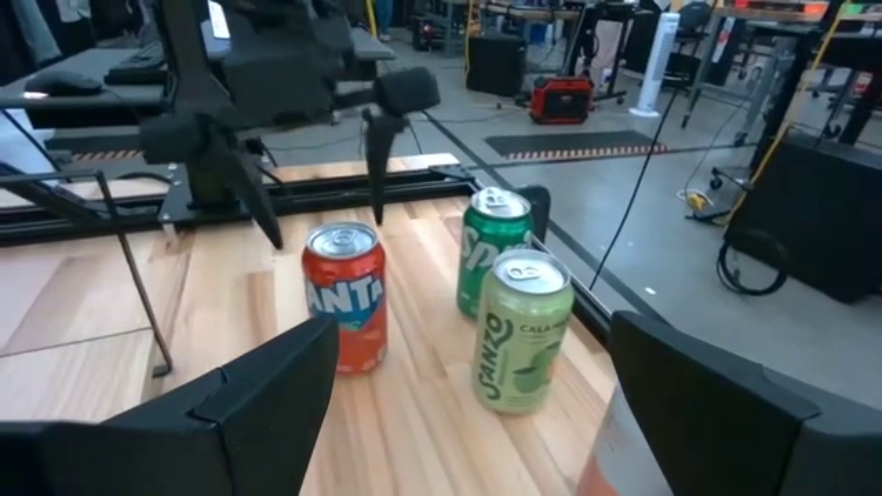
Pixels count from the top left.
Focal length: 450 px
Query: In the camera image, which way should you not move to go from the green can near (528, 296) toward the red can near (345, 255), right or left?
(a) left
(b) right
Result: (b) right
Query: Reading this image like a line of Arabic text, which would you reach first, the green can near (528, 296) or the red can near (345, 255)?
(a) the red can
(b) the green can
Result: (b) the green can
